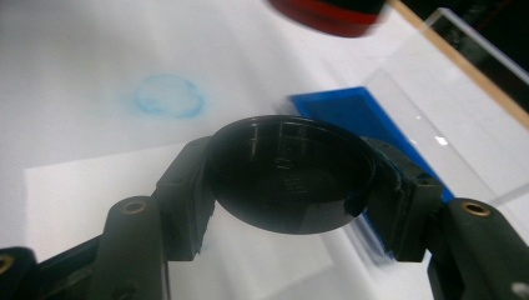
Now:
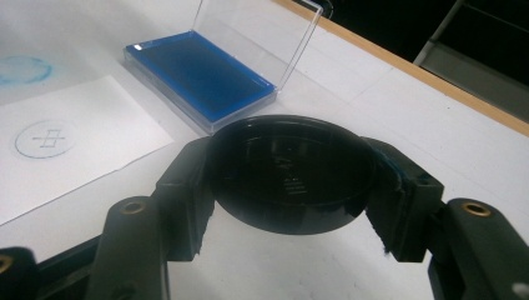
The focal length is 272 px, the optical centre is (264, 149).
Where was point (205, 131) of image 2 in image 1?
[367, 254]
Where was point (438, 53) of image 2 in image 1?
out of view
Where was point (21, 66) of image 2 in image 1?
[175, 92]
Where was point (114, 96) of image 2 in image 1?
hidden
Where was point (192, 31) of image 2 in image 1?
[362, 88]
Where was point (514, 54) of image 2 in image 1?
out of view
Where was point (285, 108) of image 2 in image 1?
hidden
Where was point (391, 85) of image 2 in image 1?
out of view
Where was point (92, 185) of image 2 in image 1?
out of view
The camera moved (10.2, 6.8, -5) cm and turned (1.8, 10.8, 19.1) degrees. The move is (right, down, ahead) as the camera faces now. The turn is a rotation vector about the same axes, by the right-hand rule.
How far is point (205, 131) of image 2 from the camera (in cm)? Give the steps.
Same point in image 1: (367, 254)
Lens distortion: small
Without the rotation = (367, 254) rotated by (-1.8, -10.8, -19.1) degrees = (341, 228)
Disparity in x = 341 - 205 = 136 px
Pixels from centre = 341 - 264 = 77 px
Depth = (focal length × move right - pixels from centre × move ahead) / disparity = (272 × 10.2 - 77 × (-5)) / 136 = (2774.4 - (-385)) / 136 = 3159.4 / 136 = 23.2 cm
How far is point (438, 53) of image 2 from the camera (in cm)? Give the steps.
Same point in image 1: out of view, so can't triangulate
Estimated depth ≈ 140.8 cm
